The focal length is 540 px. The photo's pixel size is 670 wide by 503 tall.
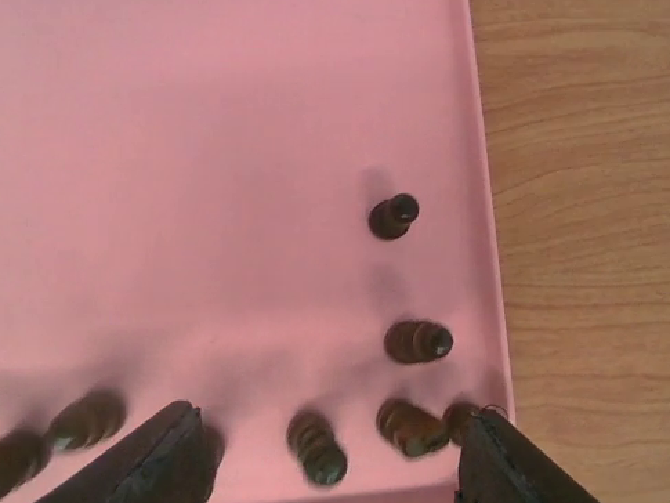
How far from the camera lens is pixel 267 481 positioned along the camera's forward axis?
195 mm

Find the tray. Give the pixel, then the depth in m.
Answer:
[165,122], 0.209 m

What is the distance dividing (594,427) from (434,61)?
165 millimetres

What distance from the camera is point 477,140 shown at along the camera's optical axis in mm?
218

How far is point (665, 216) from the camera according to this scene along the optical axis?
0.237 m

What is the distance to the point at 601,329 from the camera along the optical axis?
0.225 meters

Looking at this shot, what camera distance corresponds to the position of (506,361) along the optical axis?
0.665ft

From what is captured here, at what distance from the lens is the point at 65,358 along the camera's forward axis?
0.191 meters

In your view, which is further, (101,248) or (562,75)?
(562,75)

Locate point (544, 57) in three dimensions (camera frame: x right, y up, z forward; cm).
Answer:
(9.4, 8.7, 24.0)

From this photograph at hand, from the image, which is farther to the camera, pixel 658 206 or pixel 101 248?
pixel 658 206

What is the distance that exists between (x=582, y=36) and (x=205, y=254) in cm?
19.4

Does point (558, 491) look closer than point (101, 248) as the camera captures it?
Yes

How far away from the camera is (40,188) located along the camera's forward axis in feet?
0.650

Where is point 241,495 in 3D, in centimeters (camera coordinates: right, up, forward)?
(-3.4, -8.7, 19.3)

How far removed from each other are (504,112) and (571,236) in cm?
6.0

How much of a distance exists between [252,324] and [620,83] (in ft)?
0.641

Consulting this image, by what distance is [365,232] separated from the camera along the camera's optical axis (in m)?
0.214
